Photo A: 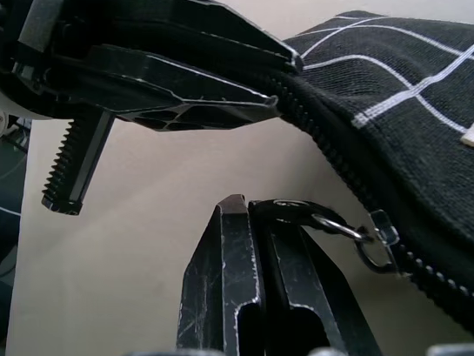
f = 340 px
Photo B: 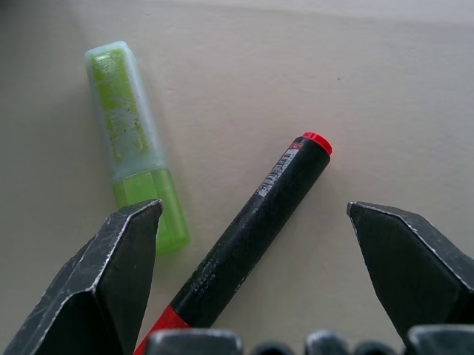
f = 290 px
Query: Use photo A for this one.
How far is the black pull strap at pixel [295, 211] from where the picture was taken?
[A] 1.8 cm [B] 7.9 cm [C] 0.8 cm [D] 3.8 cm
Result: [B] 7.9 cm
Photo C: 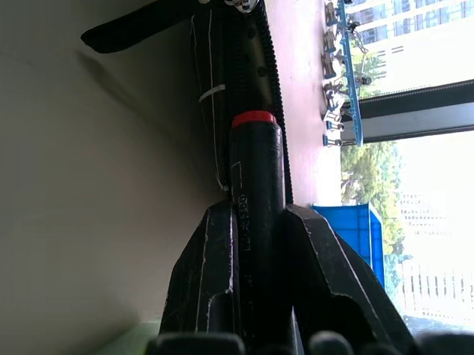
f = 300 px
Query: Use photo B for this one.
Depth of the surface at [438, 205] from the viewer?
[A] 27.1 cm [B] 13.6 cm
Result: [B] 13.6 cm
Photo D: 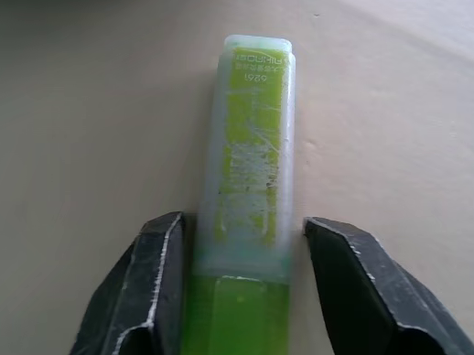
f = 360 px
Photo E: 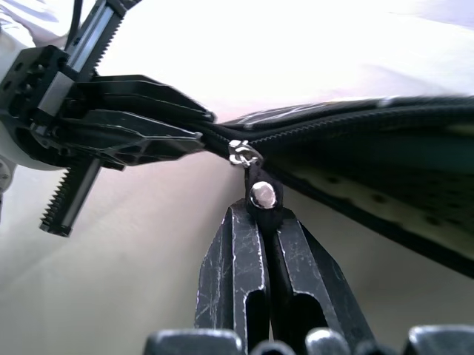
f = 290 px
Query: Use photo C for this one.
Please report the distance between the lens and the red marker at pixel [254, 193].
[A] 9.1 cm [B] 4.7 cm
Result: [A] 9.1 cm
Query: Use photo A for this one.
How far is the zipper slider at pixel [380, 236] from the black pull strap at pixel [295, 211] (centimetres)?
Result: 1.9 cm
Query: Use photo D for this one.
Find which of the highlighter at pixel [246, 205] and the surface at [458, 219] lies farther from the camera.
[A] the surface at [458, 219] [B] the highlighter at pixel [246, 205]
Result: [A] the surface at [458, 219]
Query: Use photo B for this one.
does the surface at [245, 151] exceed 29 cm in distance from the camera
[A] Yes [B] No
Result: [B] No
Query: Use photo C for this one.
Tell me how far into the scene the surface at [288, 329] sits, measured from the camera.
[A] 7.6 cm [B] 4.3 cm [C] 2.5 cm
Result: [A] 7.6 cm
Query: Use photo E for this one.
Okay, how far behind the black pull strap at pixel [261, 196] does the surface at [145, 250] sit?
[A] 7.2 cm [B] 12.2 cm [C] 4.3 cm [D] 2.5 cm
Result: [B] 12.2 cm
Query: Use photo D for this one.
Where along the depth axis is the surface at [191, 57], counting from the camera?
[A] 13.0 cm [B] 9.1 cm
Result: [A] 13.0 cm
